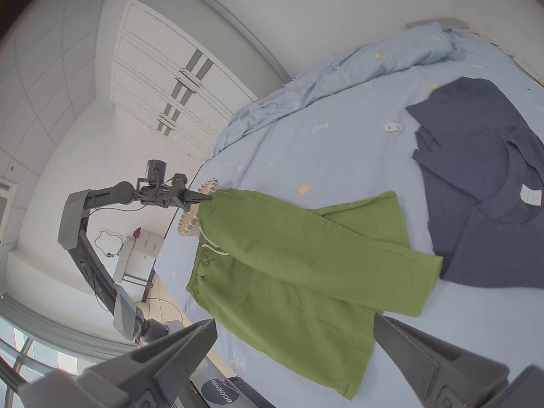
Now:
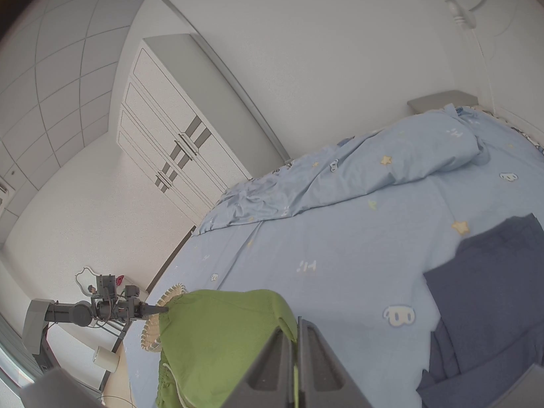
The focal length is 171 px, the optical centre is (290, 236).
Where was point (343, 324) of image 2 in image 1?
[353, 142]
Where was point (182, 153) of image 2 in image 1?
[184, 89]
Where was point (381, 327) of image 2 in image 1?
[380, 136]
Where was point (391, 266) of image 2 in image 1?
[383, 110]
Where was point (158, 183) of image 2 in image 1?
[161, 127]
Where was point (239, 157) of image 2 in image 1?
[243, 81]
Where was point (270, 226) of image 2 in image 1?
[284, 119]
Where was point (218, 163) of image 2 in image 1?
[222, 90]
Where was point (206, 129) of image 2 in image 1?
[207, 60]
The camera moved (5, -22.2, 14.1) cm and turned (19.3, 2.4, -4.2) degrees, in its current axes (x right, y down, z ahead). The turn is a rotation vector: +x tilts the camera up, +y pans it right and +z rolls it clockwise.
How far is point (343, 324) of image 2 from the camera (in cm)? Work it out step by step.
In image 1: (353, 142)
Lens distortion: too large to triangulate
Depth by eye ≈ 25.9 cm
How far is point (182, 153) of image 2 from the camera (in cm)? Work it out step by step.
In image 1: (184, 89)
Lens distortion: too large to triangulate
Depth by eye ≈ 131.5 cm
